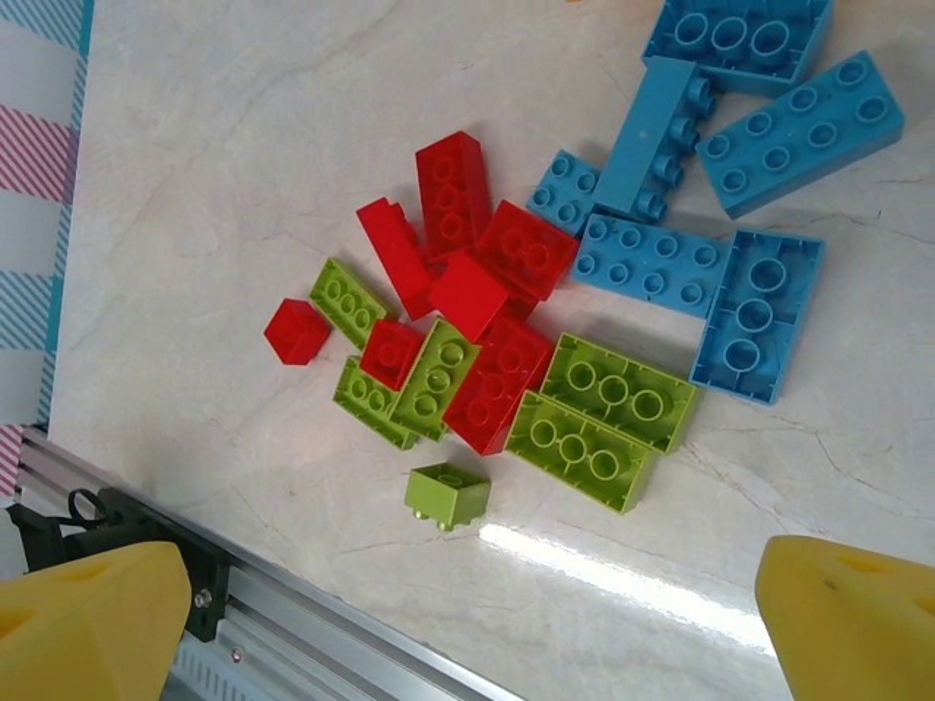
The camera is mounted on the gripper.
If the image were rotated by 180 degrees, would the red legos at pixel (453, 190) lie to the left or right of the lime legos at pixel (621, 392)?

right

If an object at the centre and the blue legos at pixel (796, 110) were listed from left to right, would the blue legos at pixel (796, 110) be listed after or before the centre object?

after

Would the blue legos at pixel (796, 110) be cut away before the middle if you cropped the photo bit by bit from its right side?

yes

A lid slides in horizontally and hides the red legos at pixel (453, 190) only after hiding the small red cube at pixel (297, 330). From which side of the image does it enter: right or left?

left

If a zoomed-in crop is centered on the lime legos at pixel (621, 392) and I want it on the small lime cube at pixel (449, 494) instead, which way do I slide the crop, right or left?

left

Cutting the photo along a vertical line between the small red cube at pixel (297, 330) and the small lime cube at pixel (449, 494), which half, left or right, would the small lime cube at pixel (449, 494) end up in?

right

